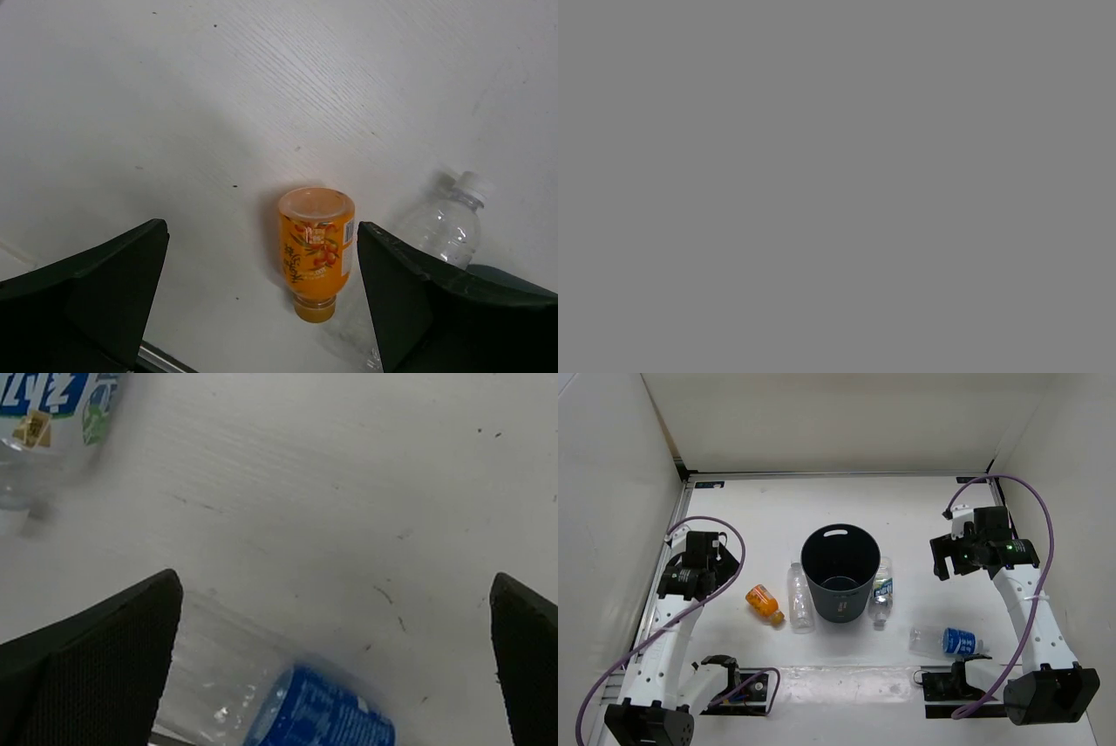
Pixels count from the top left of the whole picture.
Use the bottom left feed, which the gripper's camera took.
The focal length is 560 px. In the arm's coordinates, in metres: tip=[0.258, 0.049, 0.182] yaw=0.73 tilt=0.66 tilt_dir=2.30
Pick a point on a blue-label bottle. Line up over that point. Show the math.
Blue-label bottle: at (321, 741)
Going straight down, the gripper lands at: (345, 479)
Offset right in the image ≈ -0.010 m
Offset up in the image ≈ -0.132 m
Image right, in the arm's axes = (cos(yaw), sin(yaw)) = (cos(0.73), sin(0.73)) = (0.745, 0.667)
Image up, in the arm's axes = (-sin(yaw), cos(yaw)) = (-0.667, 0.745)
Move = offset right × image right + offset up × image up = -0.010 × (0.745, 0.667) + (-0.132) × (-0.667, 0.745) = (0.081, -0.105) m
Goal = tip + move = (0.258, 0.049) + (0.081, -0.105) = (0.339, -0.056) m
Distance to move = √(0.081² + (-0.105)²) = 0.133 m
Lined up to begin with (within 0.02 m)? 0.133 ≥ 0.02, so no
